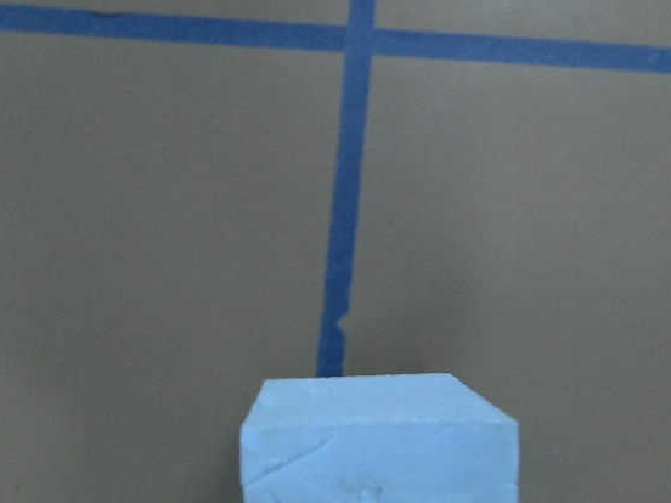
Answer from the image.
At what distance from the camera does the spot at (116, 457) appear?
20.4 centimeters
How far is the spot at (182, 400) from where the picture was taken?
20.5 centimeters
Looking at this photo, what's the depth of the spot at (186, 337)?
20.6 centimeters
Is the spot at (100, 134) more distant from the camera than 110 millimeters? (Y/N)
Y
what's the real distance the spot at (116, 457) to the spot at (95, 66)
14.6 centimeters
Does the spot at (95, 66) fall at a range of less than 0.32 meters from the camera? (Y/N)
Y
